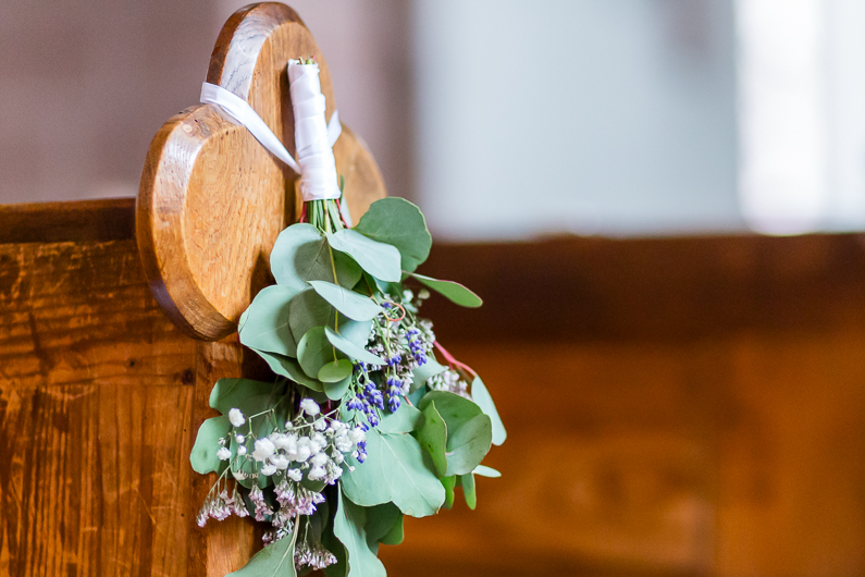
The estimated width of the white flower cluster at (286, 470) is 4 inches.
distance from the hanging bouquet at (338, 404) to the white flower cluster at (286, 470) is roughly 2 inches
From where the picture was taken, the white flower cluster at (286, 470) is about 26 inches away.
